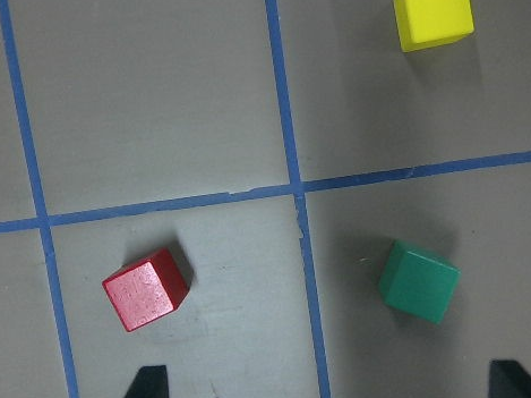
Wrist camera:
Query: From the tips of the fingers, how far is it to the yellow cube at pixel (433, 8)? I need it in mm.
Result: 341 mm
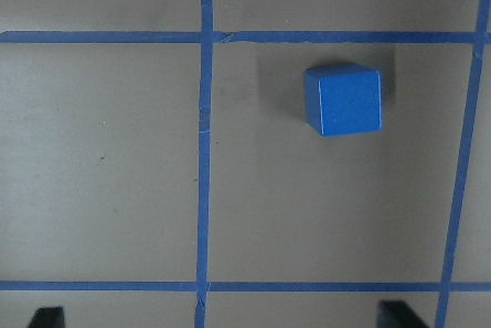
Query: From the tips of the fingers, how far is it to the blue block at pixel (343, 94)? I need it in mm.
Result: 289 mm
